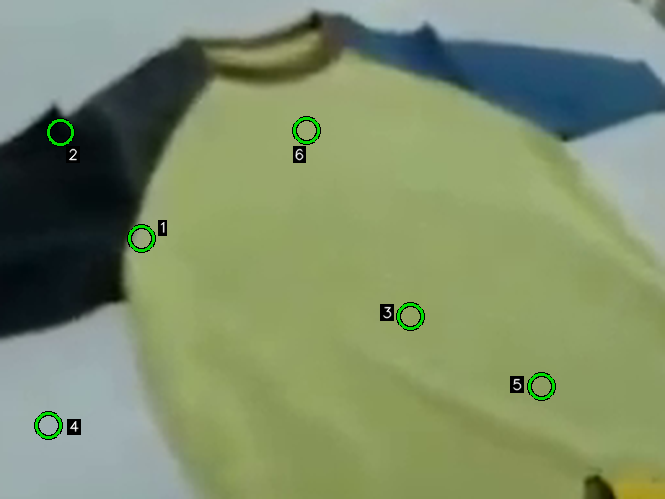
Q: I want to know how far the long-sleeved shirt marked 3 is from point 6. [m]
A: 0.146 m
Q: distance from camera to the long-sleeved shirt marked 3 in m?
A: 0.293 m
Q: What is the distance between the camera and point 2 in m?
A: 0.305 m
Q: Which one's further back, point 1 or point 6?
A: point 6
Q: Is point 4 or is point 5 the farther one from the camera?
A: point 5
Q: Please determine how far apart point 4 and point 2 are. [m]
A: 0.183 m
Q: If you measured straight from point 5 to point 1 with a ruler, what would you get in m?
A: 0.234 m
